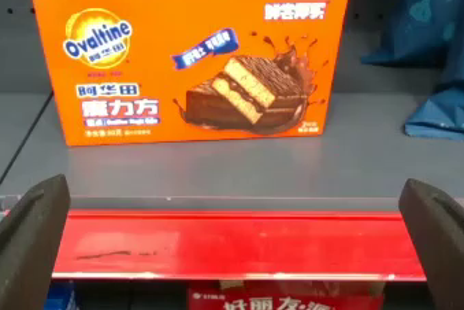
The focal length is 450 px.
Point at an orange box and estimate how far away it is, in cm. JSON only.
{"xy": [186, 52], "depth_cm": 26.8}
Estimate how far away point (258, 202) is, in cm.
25.7
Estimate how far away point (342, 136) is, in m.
0.307
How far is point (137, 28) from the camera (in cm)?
25.8
